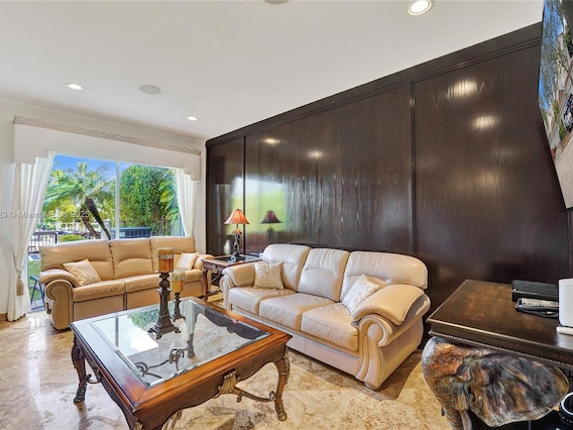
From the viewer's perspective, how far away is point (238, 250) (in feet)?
14.6

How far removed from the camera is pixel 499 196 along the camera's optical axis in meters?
2.24

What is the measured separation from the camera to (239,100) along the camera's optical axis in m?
3.39

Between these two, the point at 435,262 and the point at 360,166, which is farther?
the point at 360,166

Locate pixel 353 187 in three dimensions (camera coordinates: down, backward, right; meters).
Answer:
(-0.32, -3.12, 0.77)

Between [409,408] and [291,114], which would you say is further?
[291,114]

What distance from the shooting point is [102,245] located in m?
3.81

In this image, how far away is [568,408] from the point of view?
1236mm

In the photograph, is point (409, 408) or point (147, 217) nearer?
point (409, 408)

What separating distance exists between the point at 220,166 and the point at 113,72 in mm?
2428

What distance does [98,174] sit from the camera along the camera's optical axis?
14.0ft

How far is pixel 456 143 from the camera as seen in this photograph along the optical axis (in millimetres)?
2442

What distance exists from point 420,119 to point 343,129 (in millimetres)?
850

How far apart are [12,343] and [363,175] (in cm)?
406

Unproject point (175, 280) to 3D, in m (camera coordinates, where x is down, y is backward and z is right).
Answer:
(0.48, -1.99, -0.82)

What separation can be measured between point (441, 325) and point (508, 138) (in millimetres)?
1855

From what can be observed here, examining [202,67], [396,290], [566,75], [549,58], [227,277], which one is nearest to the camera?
[566,75]

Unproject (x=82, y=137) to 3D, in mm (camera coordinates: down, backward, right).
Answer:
(-1105, -3847, -2930)

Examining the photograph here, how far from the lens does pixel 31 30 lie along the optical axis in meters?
2.08

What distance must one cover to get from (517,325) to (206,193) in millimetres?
5047

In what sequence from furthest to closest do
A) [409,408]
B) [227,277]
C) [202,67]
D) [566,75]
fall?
1. [227,277]
2. [202,67]
3. [409,408]
4. [566,75]

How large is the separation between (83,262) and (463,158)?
4472mm

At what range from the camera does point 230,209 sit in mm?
4848
